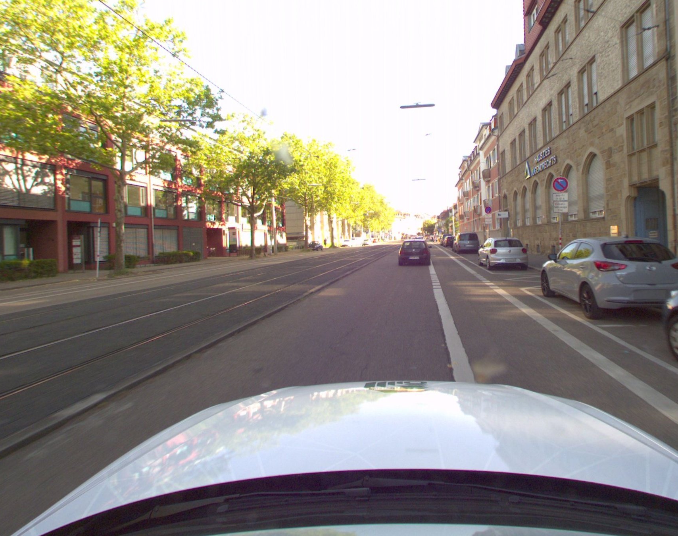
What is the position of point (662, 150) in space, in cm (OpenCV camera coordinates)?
(987, -349, 1023)

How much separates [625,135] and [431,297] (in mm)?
10051

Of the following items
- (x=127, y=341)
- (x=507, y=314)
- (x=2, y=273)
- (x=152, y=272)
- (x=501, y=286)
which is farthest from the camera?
(x=152, y=272)

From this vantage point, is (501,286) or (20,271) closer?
(501,286)

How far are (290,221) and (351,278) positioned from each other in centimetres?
5810

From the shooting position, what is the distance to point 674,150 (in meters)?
9.79

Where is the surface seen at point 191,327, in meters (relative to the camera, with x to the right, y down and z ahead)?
(-2.37, 0.94, 6.88)

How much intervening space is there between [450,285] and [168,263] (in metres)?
26.1

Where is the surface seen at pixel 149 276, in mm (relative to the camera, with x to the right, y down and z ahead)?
(-10341, 353, 23284)

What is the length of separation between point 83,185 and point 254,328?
31.7 meters

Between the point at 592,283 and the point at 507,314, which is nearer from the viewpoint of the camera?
the point at 592,283

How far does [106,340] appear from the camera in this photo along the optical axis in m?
6.35

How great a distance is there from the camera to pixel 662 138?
10212mm

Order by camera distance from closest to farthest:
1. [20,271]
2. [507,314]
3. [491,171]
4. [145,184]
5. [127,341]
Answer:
1. [127,341]
2. [507,314]
3. [20,271]
4. [145,184]
5. [491,171]

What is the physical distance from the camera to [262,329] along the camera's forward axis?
693cm

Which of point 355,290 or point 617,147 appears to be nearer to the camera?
point 355,290

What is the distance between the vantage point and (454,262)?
68.6 ft

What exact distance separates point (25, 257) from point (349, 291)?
20379 mm

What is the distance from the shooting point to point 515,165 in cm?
2790

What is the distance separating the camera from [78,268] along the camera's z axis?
24.9 m

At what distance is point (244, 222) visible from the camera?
48.3m

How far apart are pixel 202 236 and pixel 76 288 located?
71.3 ft

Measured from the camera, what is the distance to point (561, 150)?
18.3 metres
